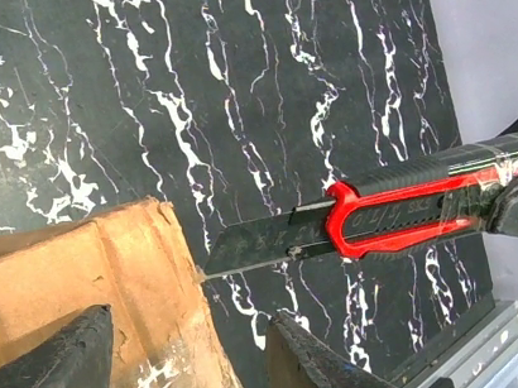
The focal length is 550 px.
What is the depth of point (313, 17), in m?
0.52
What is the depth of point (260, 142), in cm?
47.2
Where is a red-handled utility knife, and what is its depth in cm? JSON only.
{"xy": [421, 201], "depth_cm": 18.5}
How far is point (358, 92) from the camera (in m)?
0.55
